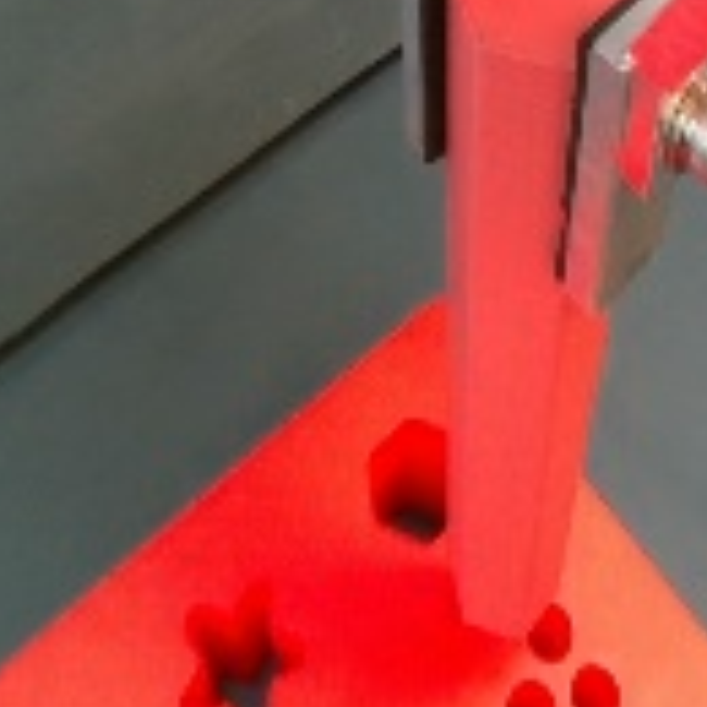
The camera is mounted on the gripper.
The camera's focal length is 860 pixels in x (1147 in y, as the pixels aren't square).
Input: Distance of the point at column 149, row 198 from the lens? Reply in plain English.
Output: The range from the camera to the point at column 149, row 198 is 0.386 metres.
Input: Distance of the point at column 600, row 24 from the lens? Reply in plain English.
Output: The range from the camera to the point at column 600, row 24 is 0.112 metres.
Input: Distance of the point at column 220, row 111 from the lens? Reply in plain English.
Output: The range from the camera to the point at column 220, row 111 is 0.397 metres.
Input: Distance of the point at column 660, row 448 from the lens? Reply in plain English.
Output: The range from the camera to the point at column 660, row 448 is 0.344 metres.
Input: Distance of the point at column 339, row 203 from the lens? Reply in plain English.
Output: The range from the camera to the point at column 339, row 203 is 0.405 metres.
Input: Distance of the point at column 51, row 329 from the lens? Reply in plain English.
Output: The range from the camera to the point at column 51, row 329 is 0.379 metres.
